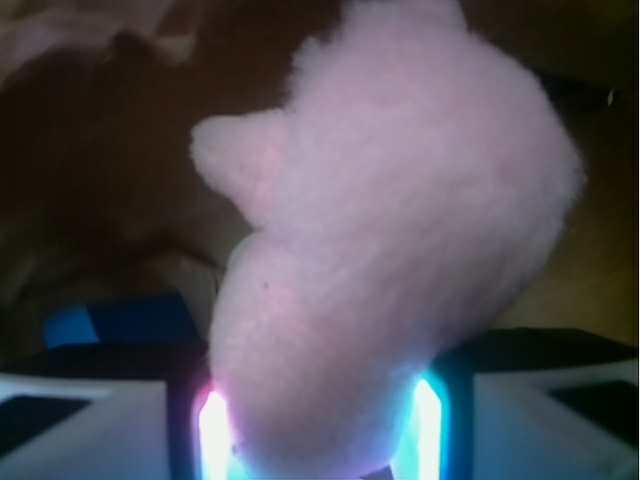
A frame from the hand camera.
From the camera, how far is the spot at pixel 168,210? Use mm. 142
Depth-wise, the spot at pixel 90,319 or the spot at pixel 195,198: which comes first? spot at pixel 90,319
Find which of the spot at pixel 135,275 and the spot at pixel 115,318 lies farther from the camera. spot at pixel 135,275
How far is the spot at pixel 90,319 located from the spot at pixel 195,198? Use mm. 64
